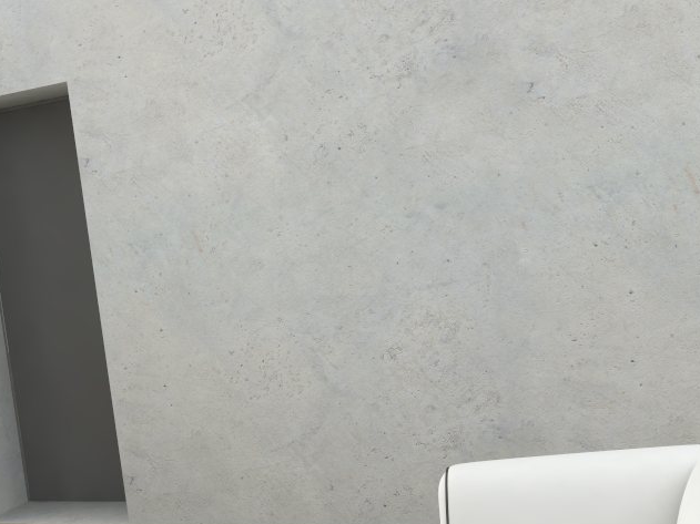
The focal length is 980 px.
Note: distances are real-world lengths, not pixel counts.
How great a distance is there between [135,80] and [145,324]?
1100mm

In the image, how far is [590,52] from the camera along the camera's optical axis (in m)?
3.64

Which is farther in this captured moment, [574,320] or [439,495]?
[574,320]

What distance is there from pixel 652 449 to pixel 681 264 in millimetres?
1452

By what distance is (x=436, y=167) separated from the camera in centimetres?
389

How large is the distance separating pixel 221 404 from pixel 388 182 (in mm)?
1263

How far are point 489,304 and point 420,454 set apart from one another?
27.3 inches

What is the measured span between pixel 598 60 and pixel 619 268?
30.2 inches

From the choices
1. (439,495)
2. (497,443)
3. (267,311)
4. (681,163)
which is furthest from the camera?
(267,311)

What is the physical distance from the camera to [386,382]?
4.06m

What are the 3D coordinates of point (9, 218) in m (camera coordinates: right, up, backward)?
(-1.80, 0.23, -5.11)

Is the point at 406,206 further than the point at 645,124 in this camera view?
Yes

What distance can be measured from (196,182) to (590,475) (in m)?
2.50

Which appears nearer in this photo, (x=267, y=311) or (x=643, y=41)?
(x=643, y=41)

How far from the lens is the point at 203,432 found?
4.40 meters

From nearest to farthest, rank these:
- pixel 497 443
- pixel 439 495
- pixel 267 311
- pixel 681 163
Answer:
pixel 439 495 → pixel 681 163 → pixel 497 443 → pixel 267 311

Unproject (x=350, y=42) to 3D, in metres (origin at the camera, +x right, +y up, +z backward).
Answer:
(0.00, 0.89, -3.97)

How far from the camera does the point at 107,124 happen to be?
4427 mm

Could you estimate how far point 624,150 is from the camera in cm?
363

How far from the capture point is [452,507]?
7.63 ft

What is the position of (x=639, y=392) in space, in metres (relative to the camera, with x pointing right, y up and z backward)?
(1.07, -0.49, -3.70)

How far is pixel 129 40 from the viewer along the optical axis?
4.34 m

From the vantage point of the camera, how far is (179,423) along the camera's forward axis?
175 inches
